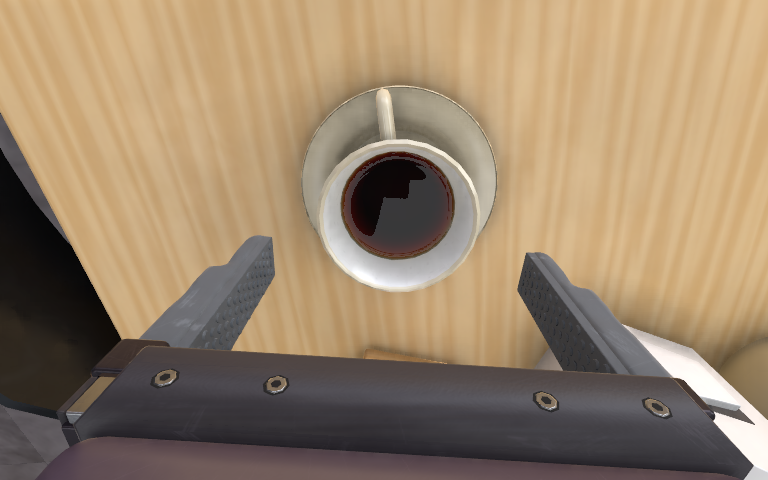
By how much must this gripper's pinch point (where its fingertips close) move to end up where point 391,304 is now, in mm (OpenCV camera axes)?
(0, 46, 156)

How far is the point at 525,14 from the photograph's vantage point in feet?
0.75

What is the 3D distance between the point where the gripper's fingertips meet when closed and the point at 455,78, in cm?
14.9

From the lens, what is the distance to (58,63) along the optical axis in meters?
0.25

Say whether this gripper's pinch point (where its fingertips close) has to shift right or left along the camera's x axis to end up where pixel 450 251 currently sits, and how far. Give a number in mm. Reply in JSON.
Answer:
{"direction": "right", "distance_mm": 35}

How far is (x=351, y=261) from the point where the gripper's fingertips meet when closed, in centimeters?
7.0

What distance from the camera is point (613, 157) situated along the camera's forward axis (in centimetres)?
26.2

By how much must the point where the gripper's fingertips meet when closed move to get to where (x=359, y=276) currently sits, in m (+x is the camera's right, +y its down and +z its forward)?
(-0.021, 0.012, 0.061)

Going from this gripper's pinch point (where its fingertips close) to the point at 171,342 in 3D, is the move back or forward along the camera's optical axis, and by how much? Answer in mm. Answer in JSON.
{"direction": "back", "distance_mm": 69}

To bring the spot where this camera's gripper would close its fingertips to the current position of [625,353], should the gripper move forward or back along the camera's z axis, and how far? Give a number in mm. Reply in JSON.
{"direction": "back", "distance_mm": 64}

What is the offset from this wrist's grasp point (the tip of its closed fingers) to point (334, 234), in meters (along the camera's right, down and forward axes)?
(-0.037, -0.014, 0.060)

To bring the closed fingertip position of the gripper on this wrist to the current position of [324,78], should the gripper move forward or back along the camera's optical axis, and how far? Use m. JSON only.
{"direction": "forward", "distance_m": 0.082}

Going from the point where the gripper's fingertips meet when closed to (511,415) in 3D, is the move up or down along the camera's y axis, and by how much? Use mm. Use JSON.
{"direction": "down", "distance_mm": 21}

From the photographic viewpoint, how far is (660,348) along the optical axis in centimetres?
28.7

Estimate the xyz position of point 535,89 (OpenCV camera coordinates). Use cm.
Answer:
(10.2, -10.1, 24.5)

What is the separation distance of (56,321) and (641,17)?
0.54 meters

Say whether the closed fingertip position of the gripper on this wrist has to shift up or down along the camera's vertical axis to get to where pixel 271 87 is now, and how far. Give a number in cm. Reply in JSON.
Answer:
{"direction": "up", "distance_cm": 11.5}

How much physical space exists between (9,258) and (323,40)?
357mm

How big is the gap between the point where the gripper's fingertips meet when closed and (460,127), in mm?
125

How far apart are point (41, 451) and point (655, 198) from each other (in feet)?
7.57
